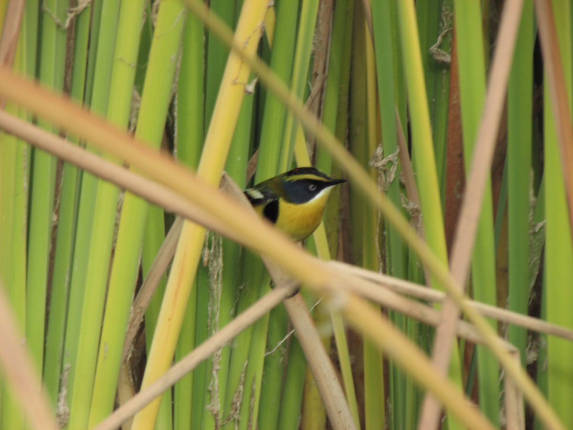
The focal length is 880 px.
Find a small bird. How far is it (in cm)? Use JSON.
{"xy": [294, 200], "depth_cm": 38.0}
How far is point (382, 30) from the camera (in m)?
0.271
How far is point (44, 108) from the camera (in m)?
0.174
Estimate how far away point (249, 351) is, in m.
0.295
